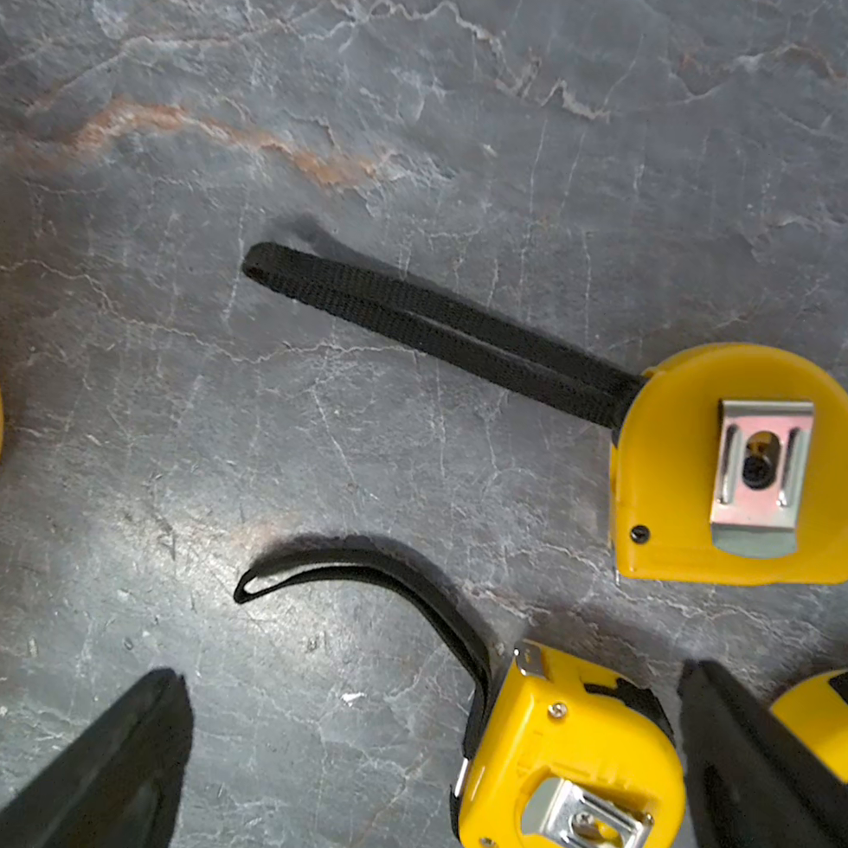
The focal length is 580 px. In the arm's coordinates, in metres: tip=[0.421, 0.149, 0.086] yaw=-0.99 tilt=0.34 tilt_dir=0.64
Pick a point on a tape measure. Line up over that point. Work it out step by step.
Tape measure: at (570, 777)
Spot straight below the gripper: (438, 537)
Gap right in the picture ≈ 0.036 m
Gap up in the picture ≈ -0.054 m
Picture right, in the arm's axes = (cos(yaw), sin(yaw)) = (cos(-0.99), sin(-0.99)) = (0.549, -0.836)
Picture up, in the arm's axes = (-sin(yaw), cos(yaw)) = (0.836, 0.549)
Move = gap right × picture right + gap up × picture up = 0.036 × (0.549, -0.836) + (-0.054) × (0.836, 0.549) = (-0.025, -0.060) m
New position = tip + move = (0.421, 0.149) + (-0.025, -0.060) = (0.396, 0.089) m
Distance to move = √((-0.025)² + (-0.060)²) = 0.065 m
Lined up to begin with (within 0.02 m)? 0.065 ≥ 0.02, so no
